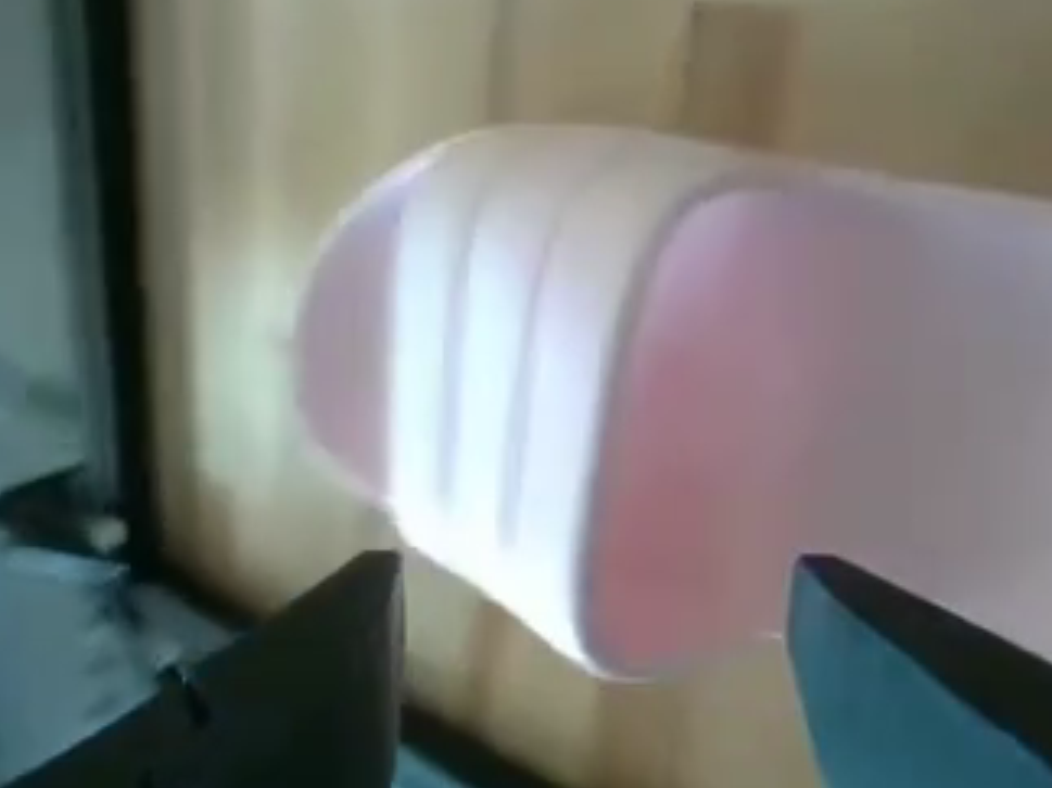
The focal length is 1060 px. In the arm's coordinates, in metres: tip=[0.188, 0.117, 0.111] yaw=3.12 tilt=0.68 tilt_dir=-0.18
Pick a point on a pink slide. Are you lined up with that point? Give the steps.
Pink slide: at (985, 437)
Spot straight below the gripper: (924, 407)
Error right in the image: about 0.011 m
Error up in the image: about -0.004 m
Image right, in the arm's axes = (cos(yaw), sin(yaw)) = (cos(3.12), sin(3.12)) = (-1.000, 0.022)
Image up, in the arm's axes = (-sin(yaw), cos(yaw)) = (-0.022, -1.000)
Move = error right * image right + error up * image up = 0.011 * (-1.000, 0.022) + (-0.004) * (-0.022, -1.000) = (-0.011, 0.004) m
New position = tip + move = (0.188, 0.117) + (-0.011, 0.004) = (0.177, 0.121) m
Length of the move = sqrt((-0.011)^2 + 0.004^2) = 0.012 m
Lined up (within 0.02 m)? 0.012 < 0.02, so yes
